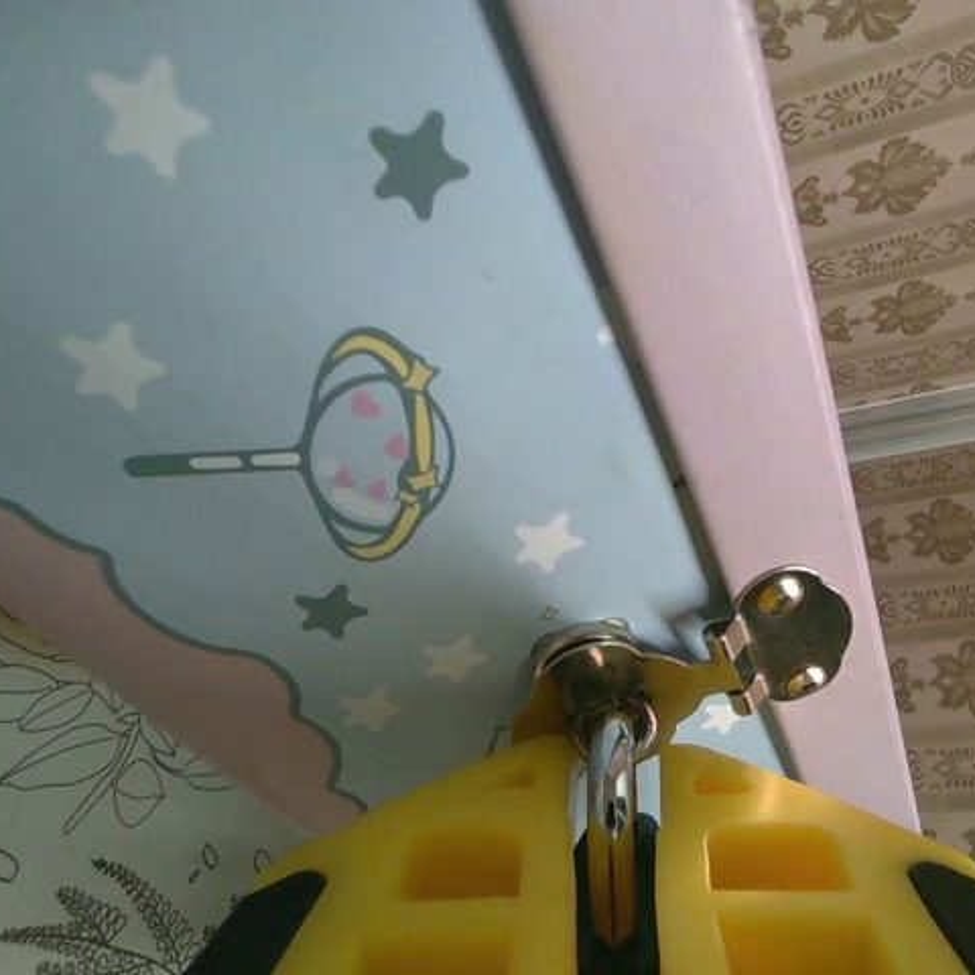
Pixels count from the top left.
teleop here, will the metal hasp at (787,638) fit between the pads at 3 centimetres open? yep
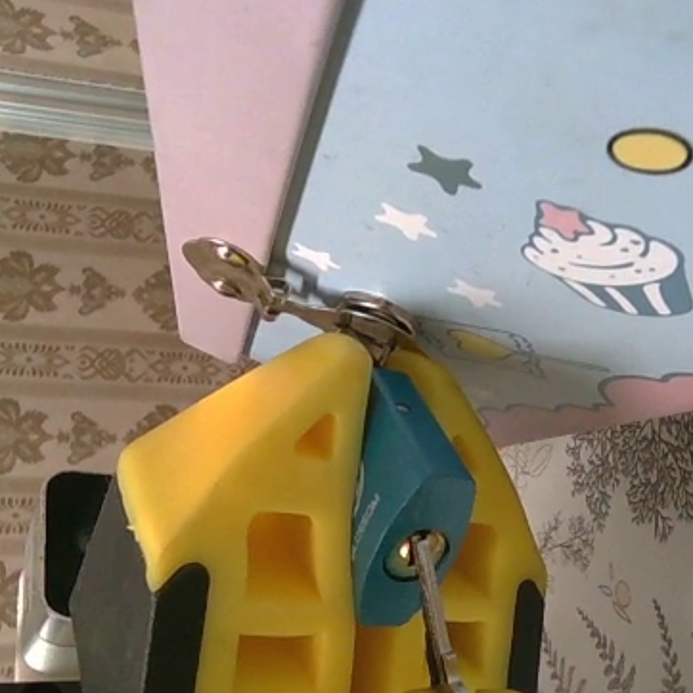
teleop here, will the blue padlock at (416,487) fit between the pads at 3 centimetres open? yep
